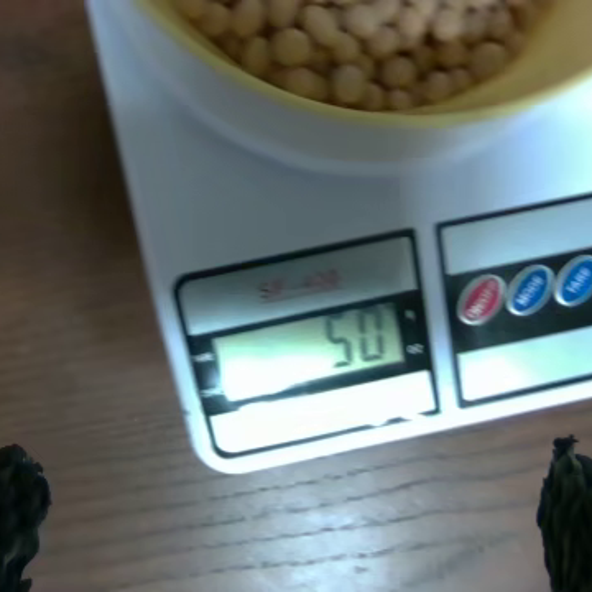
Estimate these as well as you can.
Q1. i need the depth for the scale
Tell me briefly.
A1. Measured from the camera, the scale is 0.153 m away.

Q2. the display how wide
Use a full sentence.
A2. The span of the display from edge to edge is 0.017 m.

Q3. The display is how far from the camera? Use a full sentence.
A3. The distance from the camera to the display is 0.153 m.

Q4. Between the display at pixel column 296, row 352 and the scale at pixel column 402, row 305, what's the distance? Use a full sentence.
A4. The Euclidean distance from the display at pixel column 296, row 352 to the scale at pixel column 402, row 305 measures 0.033 m.

